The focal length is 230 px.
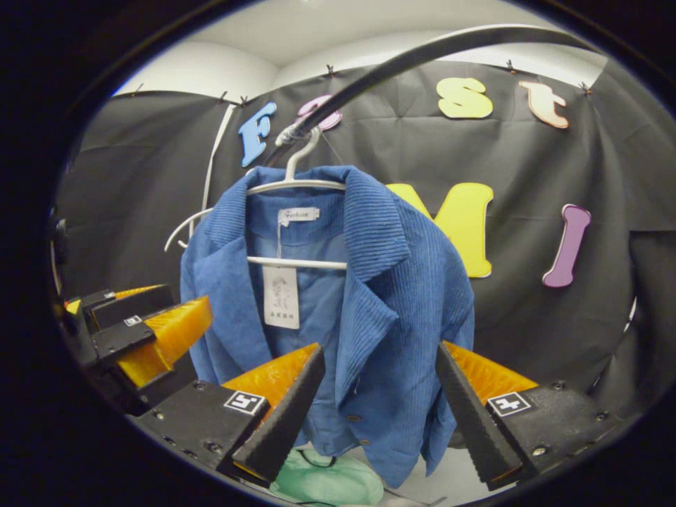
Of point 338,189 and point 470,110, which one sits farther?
point 470,110

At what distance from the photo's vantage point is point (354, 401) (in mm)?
263

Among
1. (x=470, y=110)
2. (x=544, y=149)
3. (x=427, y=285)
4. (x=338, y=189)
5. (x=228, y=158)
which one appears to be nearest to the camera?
(x=427, y=285)

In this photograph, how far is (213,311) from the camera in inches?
8.95

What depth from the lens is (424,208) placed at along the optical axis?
1.956 ft

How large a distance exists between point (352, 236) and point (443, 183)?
51.9cm

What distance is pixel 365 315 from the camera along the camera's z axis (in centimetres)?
19.1

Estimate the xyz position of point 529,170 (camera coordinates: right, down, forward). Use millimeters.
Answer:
(551, -299, 445)

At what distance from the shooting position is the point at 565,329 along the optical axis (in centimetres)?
41.2

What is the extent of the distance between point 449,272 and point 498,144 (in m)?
0.647

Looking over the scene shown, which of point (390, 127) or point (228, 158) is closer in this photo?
point (390, 127)

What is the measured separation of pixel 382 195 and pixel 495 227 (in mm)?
504

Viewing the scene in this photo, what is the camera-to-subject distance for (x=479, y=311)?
535 millimetres

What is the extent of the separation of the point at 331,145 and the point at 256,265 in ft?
2.084

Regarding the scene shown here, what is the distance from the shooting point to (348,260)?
211 mm

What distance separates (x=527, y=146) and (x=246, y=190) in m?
0.777

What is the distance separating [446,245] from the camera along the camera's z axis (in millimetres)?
191

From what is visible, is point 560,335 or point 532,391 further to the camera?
point 560,335

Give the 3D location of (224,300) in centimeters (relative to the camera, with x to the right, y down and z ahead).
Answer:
(-13.4, 5.8, 23.1)

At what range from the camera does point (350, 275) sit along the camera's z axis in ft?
0.691

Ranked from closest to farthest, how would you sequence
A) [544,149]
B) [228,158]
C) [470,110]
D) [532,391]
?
[532,391], [544,149], [470,110], [228,158]

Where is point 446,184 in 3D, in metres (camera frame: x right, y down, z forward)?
(0.306, -0.235, 0.572)

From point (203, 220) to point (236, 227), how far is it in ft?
0.273
